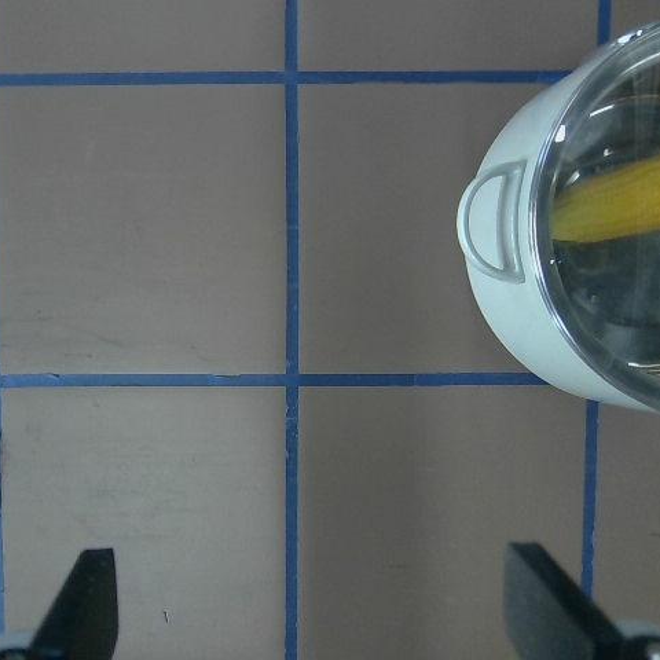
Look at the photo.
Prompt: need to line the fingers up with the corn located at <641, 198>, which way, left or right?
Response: right

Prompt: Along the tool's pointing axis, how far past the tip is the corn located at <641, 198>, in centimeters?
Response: 26.6 centimeters

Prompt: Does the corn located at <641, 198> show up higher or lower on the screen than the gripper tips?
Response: higher

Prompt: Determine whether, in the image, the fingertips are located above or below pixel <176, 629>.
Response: above

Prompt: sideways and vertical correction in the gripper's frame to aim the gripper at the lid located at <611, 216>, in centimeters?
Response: right 22.1 centimeters; up 10.6 centimeters

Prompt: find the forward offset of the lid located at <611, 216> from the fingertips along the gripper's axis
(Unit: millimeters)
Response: 268 millimeters

